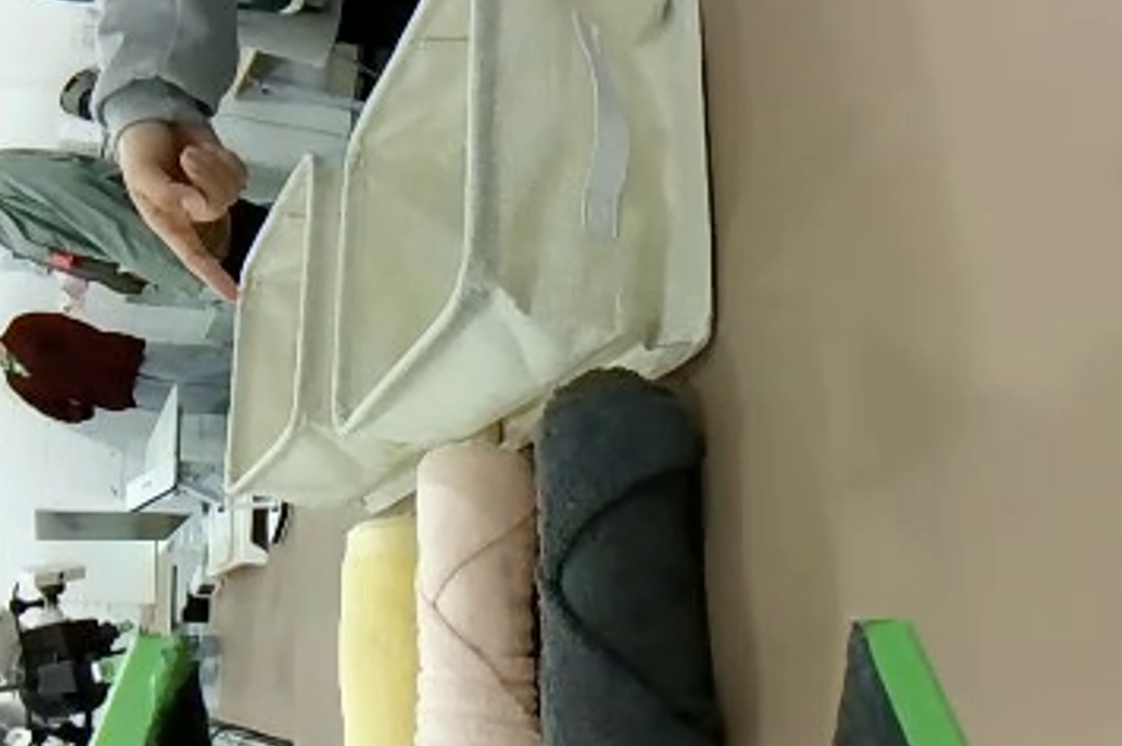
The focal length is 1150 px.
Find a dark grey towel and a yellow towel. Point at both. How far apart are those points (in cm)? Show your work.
Dark grey towel: pixel (627, 678), depth ≈ 48.4 cm
Yellow towel: pixel (374, 621), depth ≈ 79.5 cm
Difference in the image plane ≈ 16.3 cm
Depth difference = 79.5 − 48.4 = 31.1 cm
Total distance = √(difference in the image plane² + depth difference²) = √(16.3² + 31.1²) = 35.1 cm
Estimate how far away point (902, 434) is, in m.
0.425
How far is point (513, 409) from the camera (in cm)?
63.5
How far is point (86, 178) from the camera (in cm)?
264.7
